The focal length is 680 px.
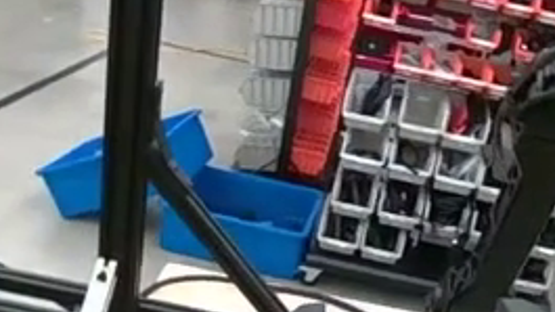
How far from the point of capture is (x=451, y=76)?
2220 mm

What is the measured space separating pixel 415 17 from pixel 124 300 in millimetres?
1829

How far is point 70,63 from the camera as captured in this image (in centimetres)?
447.1

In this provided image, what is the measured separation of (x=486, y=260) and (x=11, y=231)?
2.288 m

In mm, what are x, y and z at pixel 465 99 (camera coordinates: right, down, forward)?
(641, -190, 2268)

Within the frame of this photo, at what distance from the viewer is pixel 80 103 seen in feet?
12.776

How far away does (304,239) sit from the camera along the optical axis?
2.390 meters

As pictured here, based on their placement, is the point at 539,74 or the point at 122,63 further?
the point at 122,63

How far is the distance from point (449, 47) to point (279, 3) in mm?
800

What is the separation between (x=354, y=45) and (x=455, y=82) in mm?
445

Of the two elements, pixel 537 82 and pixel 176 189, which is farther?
pixel 176 189

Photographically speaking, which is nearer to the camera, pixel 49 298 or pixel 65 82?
pixel 49 298

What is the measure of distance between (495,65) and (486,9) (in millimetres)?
191

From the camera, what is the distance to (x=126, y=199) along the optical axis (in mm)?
664

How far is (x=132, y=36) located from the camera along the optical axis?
608 mm

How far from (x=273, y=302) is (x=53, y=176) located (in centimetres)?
214.8

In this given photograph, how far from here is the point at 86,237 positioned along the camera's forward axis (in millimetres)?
2572

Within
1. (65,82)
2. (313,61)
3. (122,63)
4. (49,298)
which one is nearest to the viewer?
(122,63)

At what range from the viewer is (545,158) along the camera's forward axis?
0.488 m

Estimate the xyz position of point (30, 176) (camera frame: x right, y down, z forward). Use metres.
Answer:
(-1.034, 0.095, 2.969)

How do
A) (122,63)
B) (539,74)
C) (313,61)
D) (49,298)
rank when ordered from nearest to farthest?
1. (539,74)
2. (122,63)
3. (49,298)
4. (313,61)

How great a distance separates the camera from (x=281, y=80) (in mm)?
2845

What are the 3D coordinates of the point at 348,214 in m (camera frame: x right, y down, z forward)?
(0.258, 0.211, 2.395)
